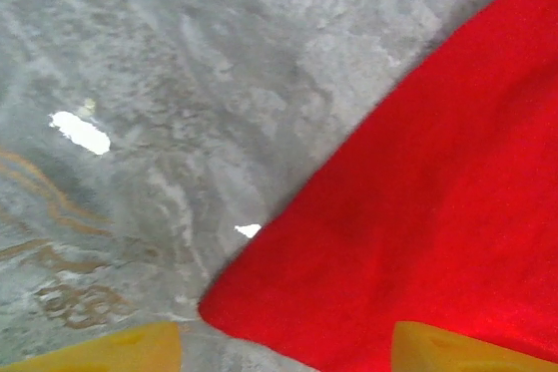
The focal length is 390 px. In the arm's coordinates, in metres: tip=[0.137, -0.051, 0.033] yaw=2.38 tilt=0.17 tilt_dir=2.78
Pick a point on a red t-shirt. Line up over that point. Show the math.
Red t-shirt: at (454, 204)
Spot straight below the gripper: (272, 286)
Offset right in the picture ≈ 0.052 m
Offset up in the picture ≈ 0.024 m
Picture right, in the arm's axes = (cos(yaw), sin(yaw)) = (cos(2.38), sin(2.38)) = (-0.724, 0.690)
Picture up, in the arm's axes = (-sin(yaw), cos(yaw)) = (-0.690, -0.724)
Move = offset right · picture right + offset up · picture up = 0.052 · (-0.724, 0.690) + 0.024 · (-0.690, -0.724) = (-0.054, 0.019) m
New position = tip + move = (0.137, -0.051) + (-0.054, 0.019) = (0.083, -0.032) m
Length of the move = √((-0.054)² + 0.019²) = 0.057 m
Lined up to begin with (within 0.02 m)? 0.057 ≥ 0.02, so no
